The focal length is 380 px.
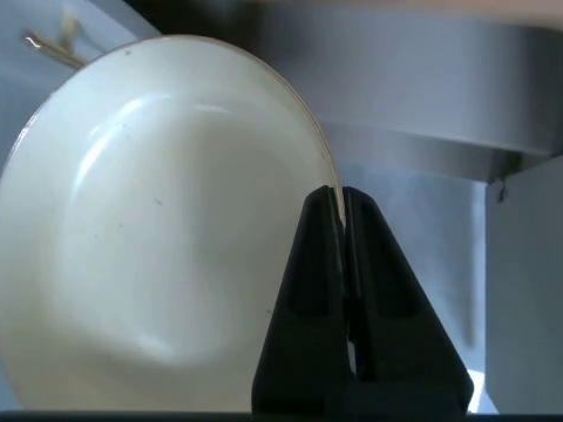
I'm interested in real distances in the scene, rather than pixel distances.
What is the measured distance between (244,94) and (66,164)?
0.086 meters

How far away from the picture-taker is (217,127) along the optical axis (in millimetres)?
170

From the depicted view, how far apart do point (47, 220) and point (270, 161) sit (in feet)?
0.335

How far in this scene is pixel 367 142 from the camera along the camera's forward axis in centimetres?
75.8

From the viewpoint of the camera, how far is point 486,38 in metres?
0.455

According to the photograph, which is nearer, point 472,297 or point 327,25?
point 327,25

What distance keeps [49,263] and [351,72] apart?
430mm

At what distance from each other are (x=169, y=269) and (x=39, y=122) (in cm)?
8.1

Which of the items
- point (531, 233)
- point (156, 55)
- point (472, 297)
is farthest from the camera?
point (472, 297)

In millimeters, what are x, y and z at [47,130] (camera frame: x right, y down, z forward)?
(-98, -34, 170)

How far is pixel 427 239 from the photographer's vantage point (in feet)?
2.742

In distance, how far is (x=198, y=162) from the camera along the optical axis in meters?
0.173

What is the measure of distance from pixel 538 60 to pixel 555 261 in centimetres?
24.1

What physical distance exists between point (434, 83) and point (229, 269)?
1.360ft

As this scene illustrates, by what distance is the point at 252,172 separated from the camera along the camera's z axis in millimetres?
166

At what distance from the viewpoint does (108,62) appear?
16.1cm

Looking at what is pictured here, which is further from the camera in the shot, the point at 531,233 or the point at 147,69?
the point at 531,233

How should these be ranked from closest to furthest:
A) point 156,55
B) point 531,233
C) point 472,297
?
point 156,55, point 531,233, point 472,297

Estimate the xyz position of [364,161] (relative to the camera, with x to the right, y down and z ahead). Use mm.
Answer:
(167, -100, 762)

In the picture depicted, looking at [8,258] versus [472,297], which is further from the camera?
[472,297]

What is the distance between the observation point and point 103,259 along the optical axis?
7.07 inches

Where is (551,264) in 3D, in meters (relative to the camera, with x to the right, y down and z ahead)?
(0.315, 0.062, 0.424)

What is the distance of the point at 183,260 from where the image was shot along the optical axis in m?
0.175
